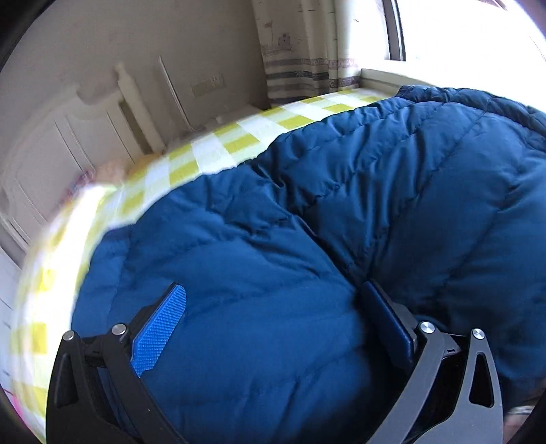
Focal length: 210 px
What's the depth of point (153, 167) in this frame? -> About 391 mm.
Depth estimate for point (372, 317), please. -> I'd estimate 94 mm.
Guess how far point (226, 143) is from the lens. -> Close to 362 mm.
How far away from the viewer does point (270, 75) sit? -> It's roughly 774 mm from the lens.
Depth check: is point (368, 275) in front of point (151, 193) from the camera's point of view? -> Yes
From the camera, how far is point (137, 163)? -> 884 mm or so.
Using depth, how far is point (137, 163) from point (368, 275)? -> About 1137 mm.
